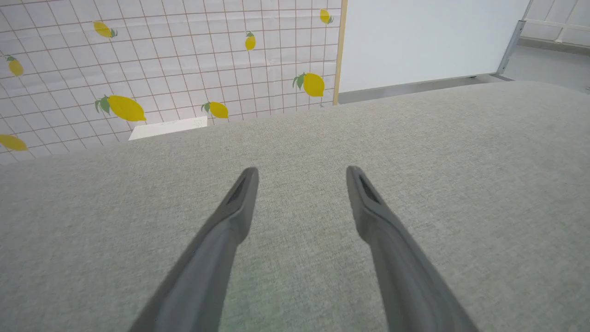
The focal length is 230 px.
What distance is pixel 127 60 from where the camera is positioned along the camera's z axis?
0.588 meters

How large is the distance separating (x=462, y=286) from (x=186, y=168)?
209 millimetres

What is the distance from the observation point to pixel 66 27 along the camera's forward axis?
0.505 meters

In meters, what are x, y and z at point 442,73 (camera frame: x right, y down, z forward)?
(0.802, -0.453, 1.194)

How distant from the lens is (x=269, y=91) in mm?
763

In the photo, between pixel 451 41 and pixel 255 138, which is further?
pixel 451 41

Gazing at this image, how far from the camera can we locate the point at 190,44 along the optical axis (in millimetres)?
612

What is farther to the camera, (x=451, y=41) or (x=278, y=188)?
(x=451, y=41)

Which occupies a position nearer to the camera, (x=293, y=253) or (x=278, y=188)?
(x=293, y=253)

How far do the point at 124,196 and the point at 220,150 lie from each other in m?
0.086

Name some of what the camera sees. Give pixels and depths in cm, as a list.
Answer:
- lemon-patterned wall (160, 68): 62.5 cm

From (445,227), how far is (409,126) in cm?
14.0

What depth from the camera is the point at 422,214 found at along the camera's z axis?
0.148m

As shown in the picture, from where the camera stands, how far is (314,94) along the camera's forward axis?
0.823 meters

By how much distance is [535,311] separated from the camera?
10.0 centimetres

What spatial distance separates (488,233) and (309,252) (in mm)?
114

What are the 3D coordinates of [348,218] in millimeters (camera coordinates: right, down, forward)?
(36, 40, 147)

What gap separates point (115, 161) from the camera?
21.2cm
